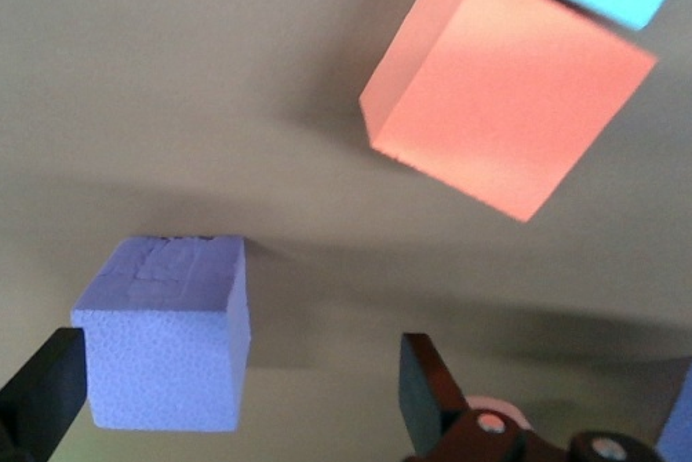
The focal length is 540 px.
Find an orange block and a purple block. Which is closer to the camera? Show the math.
Orange block: at (498, 83), depth ≈ 16.1 cm
Purple block: at (160, 313), depth ≈ 19.8 cm
Depths: 16.1 < 19.8
Answer: orange block
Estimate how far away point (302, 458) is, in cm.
29.8
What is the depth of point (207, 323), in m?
0.198
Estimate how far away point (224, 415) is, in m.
0.212
